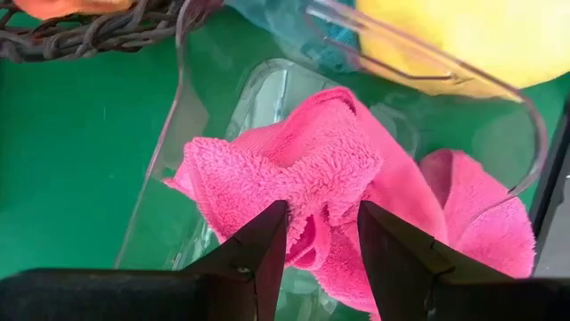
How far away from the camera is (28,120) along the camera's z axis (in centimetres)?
24.9

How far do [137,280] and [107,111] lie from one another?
0.255 m

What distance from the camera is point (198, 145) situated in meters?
0.123

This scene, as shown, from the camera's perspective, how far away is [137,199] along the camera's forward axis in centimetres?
25.2

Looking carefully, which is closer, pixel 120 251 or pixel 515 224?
pixel 515 224

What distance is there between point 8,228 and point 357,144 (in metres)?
0.329

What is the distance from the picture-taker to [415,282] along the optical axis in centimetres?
6.3

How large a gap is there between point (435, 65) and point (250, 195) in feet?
0.457

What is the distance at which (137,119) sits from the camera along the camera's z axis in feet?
0.796

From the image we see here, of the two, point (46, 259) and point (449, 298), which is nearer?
point (449, 298)

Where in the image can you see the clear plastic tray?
(182, 134)

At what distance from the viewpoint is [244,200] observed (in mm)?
120

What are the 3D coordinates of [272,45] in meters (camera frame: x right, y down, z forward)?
(-0.011, -0.092, 0.224)

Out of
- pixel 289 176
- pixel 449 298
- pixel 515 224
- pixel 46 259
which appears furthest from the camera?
pixel 46 259

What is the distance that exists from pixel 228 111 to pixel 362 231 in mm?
170

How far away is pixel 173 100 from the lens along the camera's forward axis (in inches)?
9.36

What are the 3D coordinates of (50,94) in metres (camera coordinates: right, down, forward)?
(-0.203, -0.060, 0.245)

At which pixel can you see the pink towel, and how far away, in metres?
[311, 178], 0.117 metres

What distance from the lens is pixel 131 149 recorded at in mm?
247
